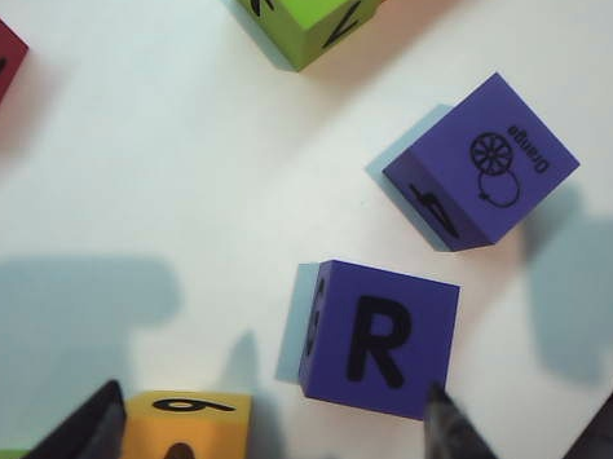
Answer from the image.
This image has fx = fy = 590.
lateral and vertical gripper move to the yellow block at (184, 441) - Left by 0.042 m / down by 0.100 m.
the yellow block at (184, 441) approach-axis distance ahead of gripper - 0.067 m.
